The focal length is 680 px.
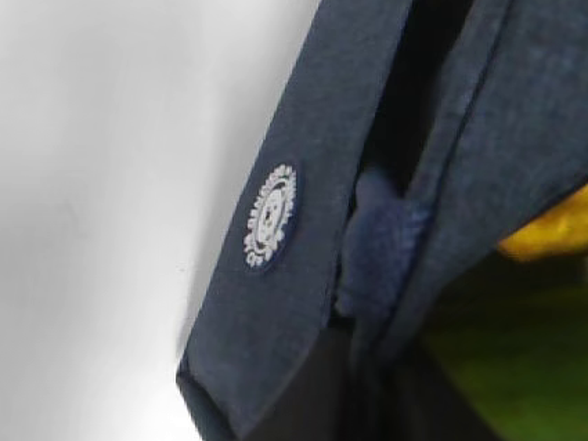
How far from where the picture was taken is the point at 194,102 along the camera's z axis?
31.0 centimetres

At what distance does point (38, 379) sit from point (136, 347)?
0.040 meters

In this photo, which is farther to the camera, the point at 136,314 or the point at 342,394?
the point at 136,314

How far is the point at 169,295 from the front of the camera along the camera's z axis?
0.303 meters

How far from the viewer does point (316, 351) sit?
109mm

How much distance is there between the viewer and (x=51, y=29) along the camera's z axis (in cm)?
31.1

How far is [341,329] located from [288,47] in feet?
0.718

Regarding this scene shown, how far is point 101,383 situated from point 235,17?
6.74 inches

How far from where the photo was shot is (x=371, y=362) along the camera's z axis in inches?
4.05

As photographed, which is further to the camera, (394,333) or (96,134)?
(96,134)

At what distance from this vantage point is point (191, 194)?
307 mm

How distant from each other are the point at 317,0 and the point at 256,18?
1.18 inches

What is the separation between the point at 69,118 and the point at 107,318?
8.9cm

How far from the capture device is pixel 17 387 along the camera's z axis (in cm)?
29.7

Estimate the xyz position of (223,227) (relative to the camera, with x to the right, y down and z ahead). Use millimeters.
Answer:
(-31, 3, 306)

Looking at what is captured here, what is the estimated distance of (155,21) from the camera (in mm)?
313

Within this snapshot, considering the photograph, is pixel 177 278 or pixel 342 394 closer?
pixel 342 394

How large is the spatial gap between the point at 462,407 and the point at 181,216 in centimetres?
22.8

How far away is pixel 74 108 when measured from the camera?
0.308 meters

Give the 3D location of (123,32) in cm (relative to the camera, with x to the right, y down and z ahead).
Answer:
(-7.6, -8.5, 31.2)

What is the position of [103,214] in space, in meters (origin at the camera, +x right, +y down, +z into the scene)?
(-0.082, -0.003, 0.304)
